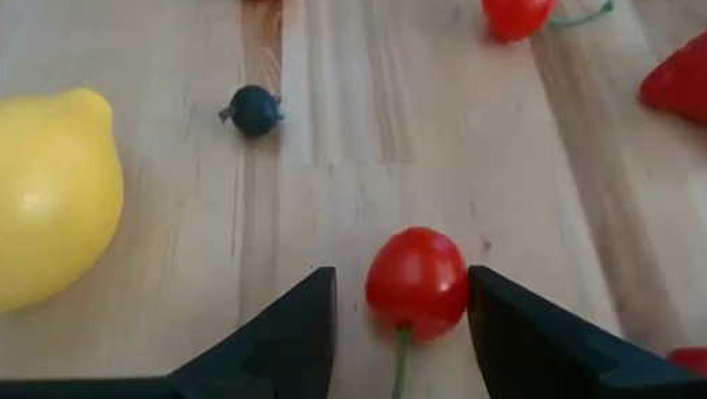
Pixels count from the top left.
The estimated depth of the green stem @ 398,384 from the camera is 10 centimetres.
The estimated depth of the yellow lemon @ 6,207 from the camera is 9 centimetres.
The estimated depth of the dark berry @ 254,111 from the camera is 13 centimetres.
